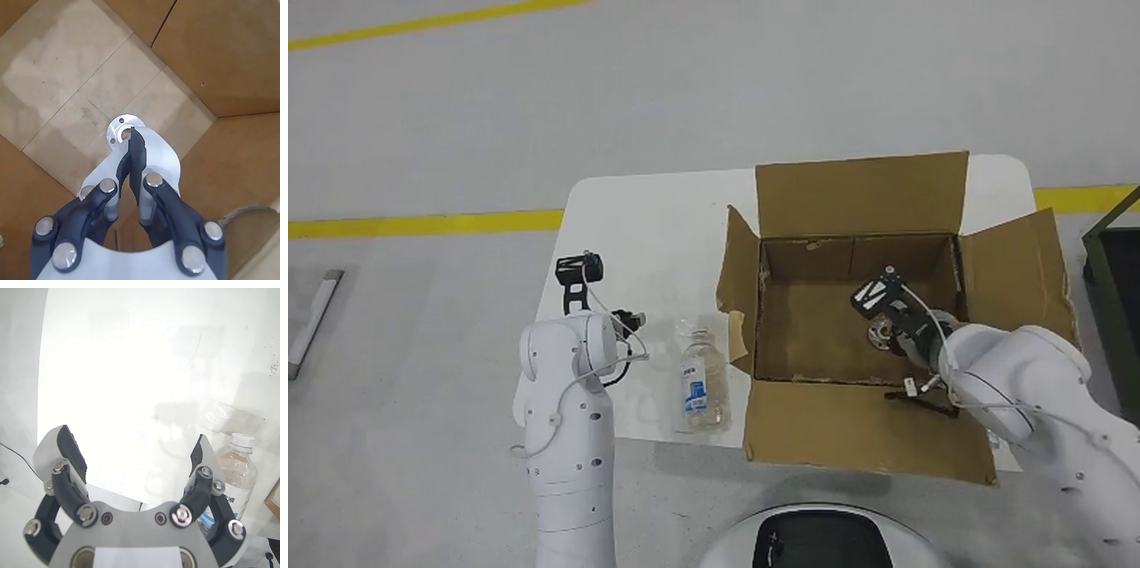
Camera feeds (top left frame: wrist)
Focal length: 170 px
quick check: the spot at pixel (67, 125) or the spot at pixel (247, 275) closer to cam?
the spot at pixel (247, 275)
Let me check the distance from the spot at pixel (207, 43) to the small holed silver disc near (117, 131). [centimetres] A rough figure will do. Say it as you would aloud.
fourteen centimetres
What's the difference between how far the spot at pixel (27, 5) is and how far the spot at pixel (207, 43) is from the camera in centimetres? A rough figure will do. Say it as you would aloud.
four centimetres
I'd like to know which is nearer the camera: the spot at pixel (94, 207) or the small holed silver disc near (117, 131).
the spot at pixel (94, 207)
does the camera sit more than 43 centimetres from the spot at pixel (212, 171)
nope
